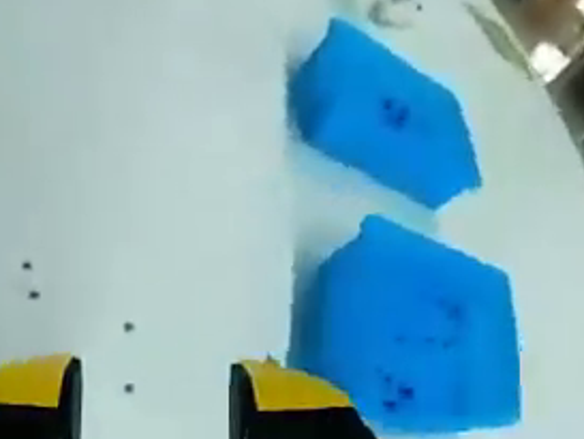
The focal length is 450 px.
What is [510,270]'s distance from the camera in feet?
1.54

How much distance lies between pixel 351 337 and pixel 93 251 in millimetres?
147

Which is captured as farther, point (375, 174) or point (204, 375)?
point (375, 174)

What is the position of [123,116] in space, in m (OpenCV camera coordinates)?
(-0.104, -0.064, 0.263)

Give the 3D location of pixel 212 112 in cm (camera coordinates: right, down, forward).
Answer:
(-5.5, -7.5, 31.1)

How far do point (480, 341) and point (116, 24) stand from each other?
0.37 meters

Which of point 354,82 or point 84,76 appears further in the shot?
point 354,82

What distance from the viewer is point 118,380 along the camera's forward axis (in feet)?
0.65

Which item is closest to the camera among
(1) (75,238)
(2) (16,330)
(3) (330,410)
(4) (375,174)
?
(3) (330,410)

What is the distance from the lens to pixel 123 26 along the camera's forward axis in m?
0.30

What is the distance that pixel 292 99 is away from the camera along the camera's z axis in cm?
37.0

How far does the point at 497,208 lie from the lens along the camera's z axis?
1.680ft

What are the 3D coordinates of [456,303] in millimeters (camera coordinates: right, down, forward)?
(137, 69, 349)

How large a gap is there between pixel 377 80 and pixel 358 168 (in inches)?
4.24

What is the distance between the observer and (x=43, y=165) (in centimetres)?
21.8

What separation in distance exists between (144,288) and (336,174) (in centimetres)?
18.7

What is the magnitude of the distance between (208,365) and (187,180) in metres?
0.11

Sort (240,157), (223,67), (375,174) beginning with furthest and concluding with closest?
(375,174) > (223,67) > (240,157)

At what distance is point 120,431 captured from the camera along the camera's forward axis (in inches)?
7.40

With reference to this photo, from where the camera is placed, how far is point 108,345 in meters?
0.20

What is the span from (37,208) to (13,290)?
0.05 m

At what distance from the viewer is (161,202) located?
0.833 feet

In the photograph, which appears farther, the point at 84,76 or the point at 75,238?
the point at 84,76
